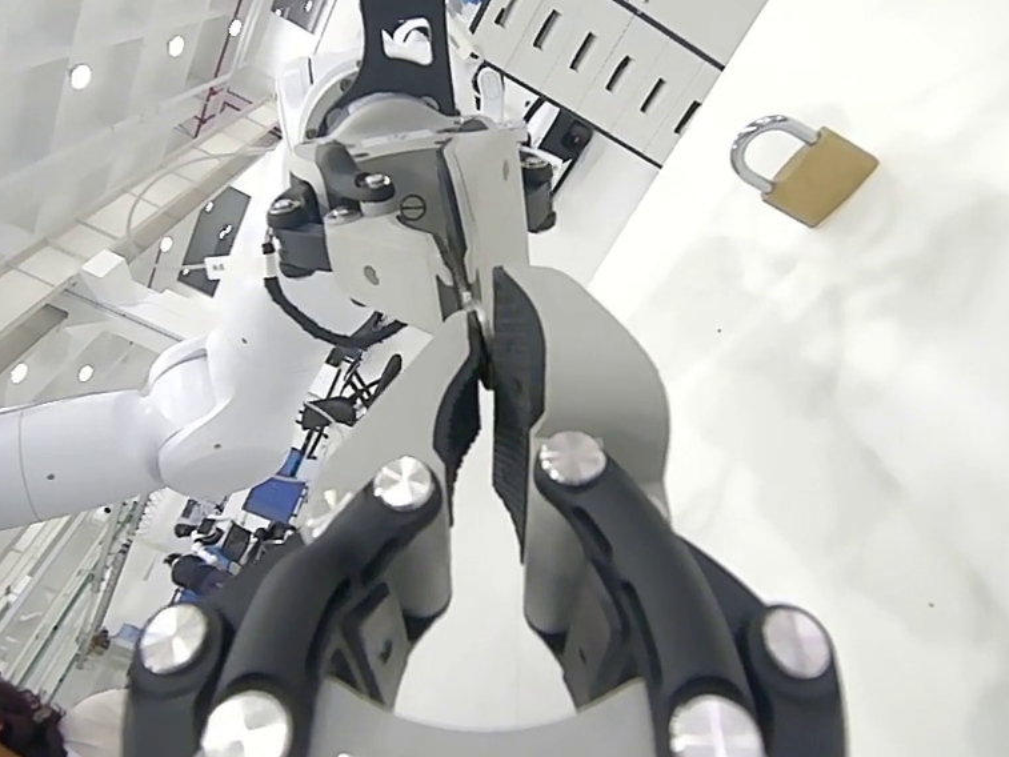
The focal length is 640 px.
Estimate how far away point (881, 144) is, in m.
0.296
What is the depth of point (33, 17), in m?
3.861
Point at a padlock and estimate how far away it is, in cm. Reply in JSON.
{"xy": [815, 181], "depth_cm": 30.6}
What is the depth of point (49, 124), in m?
4.507
